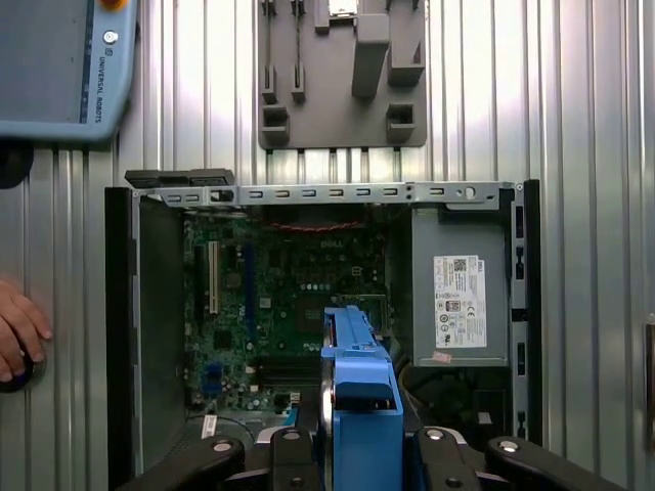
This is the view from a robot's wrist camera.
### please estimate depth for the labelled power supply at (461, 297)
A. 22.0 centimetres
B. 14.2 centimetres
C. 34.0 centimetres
C

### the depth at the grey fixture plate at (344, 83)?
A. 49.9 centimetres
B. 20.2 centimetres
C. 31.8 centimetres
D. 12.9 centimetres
A

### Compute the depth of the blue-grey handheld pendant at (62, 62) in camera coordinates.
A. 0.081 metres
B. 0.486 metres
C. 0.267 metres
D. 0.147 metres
B

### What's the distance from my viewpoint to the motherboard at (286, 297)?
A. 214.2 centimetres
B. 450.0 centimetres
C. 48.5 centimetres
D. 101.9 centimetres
C

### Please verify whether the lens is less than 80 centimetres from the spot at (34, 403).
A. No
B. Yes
B

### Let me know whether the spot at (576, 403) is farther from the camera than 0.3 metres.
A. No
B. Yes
B

